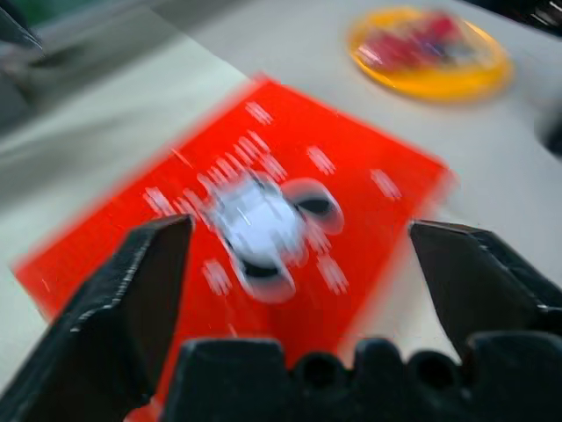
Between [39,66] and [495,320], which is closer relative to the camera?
[495,320]

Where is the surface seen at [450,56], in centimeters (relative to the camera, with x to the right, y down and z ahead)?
(21.1, -18.6, 41.7)

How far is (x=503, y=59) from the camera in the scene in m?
0.425

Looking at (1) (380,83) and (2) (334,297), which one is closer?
(2) (334,297)

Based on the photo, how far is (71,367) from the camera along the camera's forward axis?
55 mm

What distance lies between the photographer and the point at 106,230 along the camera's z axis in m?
0.207

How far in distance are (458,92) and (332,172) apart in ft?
0.833

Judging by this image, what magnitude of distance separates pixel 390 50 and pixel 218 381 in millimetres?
432

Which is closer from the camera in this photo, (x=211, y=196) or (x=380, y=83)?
(x=211, y=196)

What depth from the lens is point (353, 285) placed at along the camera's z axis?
18.5cm

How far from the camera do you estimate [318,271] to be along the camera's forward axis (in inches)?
7.42

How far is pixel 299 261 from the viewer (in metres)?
0.190

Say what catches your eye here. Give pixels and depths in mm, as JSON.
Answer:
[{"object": "shoebox", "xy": [262, 220], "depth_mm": 201}]

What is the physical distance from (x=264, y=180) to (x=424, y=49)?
1.023 feet

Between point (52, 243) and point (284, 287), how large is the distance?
0.140 meters

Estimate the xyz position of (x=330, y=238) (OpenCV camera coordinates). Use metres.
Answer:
(0.031, 0.016, 0.199)

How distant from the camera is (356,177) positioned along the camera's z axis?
8.76 inches

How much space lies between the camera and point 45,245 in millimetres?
202
